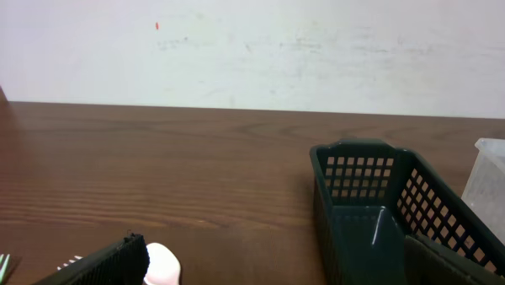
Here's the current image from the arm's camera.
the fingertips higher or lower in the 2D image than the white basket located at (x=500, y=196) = lower
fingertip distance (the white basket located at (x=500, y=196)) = 33.6cm
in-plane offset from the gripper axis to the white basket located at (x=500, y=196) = right 26.0cm, down 10.8cm
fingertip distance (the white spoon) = 20.6cm
